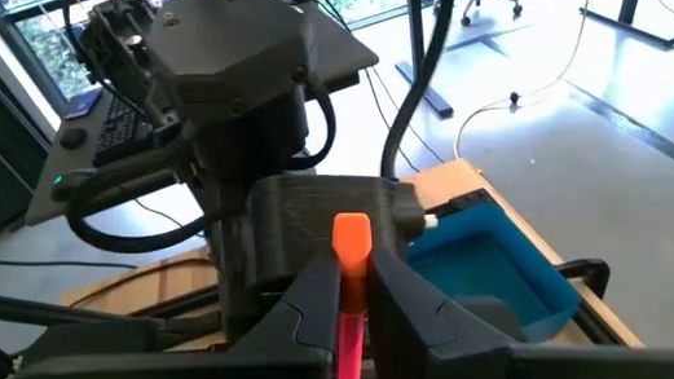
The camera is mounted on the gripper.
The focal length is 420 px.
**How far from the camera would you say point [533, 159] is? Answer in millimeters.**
2155 mm

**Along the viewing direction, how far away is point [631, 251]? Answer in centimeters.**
164.4 cm

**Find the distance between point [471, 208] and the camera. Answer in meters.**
0.622 m

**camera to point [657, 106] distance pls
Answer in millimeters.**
2268 mm

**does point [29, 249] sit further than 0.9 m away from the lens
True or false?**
true

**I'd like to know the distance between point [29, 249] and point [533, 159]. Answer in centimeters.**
261.5 cm

